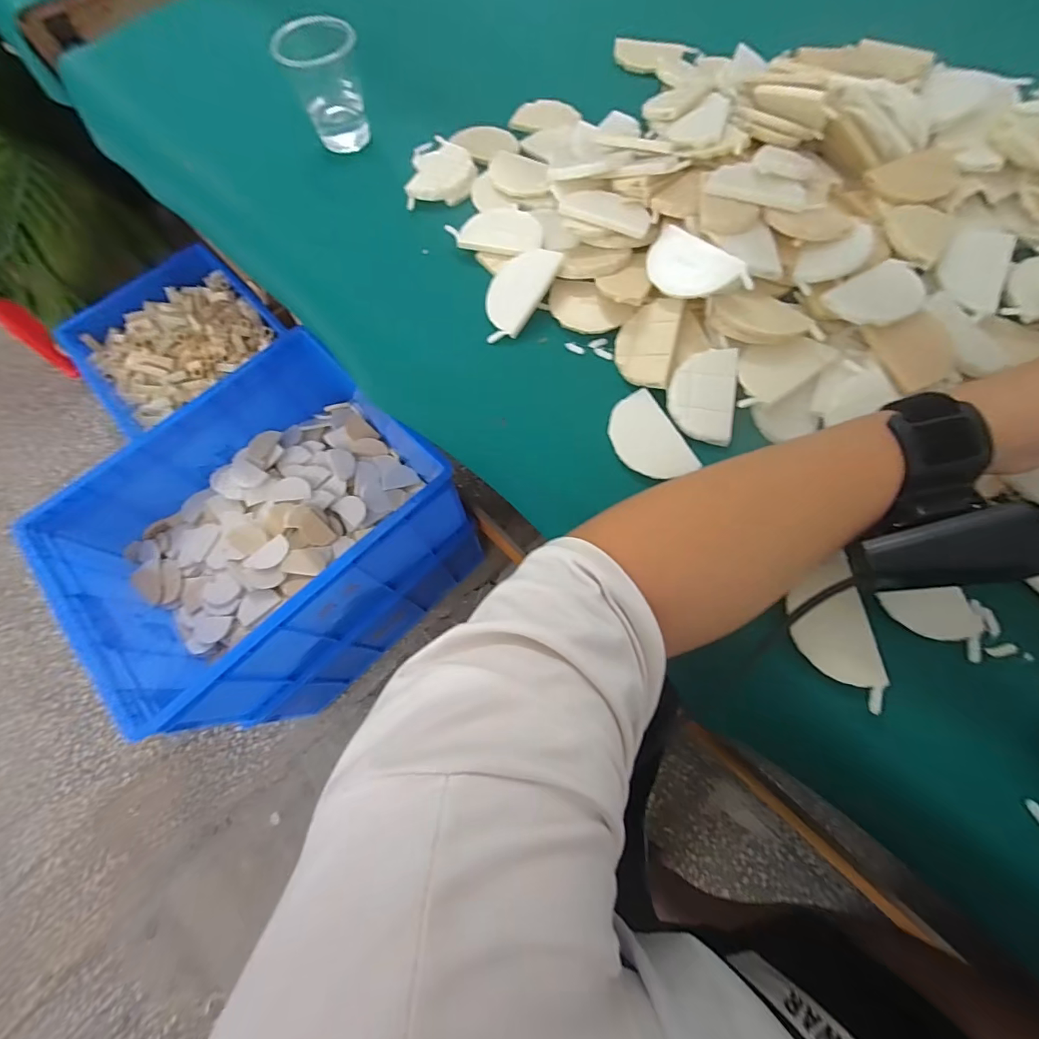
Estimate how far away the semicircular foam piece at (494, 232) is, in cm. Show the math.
Edges: (455, 235), (543, 235)
True size ≈ 7.2 cm
Size in pixels = 543 − 455 = 88 px
Focal length ≈ 460 px
Distance from the camera = focal length × true size / size in pixels = 460 × 7.2 / 88 = 37.6 cm
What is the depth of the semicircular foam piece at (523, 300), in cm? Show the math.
Edges: (549, 250), (488, 343)
True size ≈ 8.6 cm
Size in pixels = √((549 − 488)² + (343 − 250)²) = 111 px
Distance from the camera = focal length × true size / size in pixels = 460 × 8.6 / 111 = 35.6 cm
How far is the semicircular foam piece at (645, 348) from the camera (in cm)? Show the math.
Edges: (658, 297), (639, 387)
True size ≈ 6.6 cm
Size in pixels = √((658 − 639)² + (387 − 297)²) = 92 px
Distance from the camera = focal length × true size / size in pixels = 460 × 6.6 / 92 = 33.0 cm
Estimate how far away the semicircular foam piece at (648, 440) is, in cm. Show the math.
Edges: (618, 402), (674, 478)
True size ≈ 6.4 cm
Size in pixels = √((674 − 618)² + (478 − 402)²) = 94 px
Distance from the camera = focal length × true size / size in pixels = 460 × 6.4 / 94 = 31.3 cm
